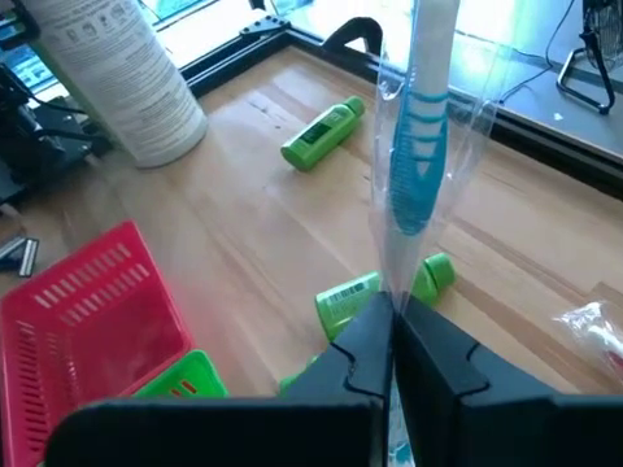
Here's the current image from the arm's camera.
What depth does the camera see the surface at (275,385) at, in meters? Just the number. 0.288
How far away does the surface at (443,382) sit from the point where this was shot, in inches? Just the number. 2.4
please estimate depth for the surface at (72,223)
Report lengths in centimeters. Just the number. 48.5
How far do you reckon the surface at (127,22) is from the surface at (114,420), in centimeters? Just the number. 46.4
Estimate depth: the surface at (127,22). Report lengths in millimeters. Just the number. 416
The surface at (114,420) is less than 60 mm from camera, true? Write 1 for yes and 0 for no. 1
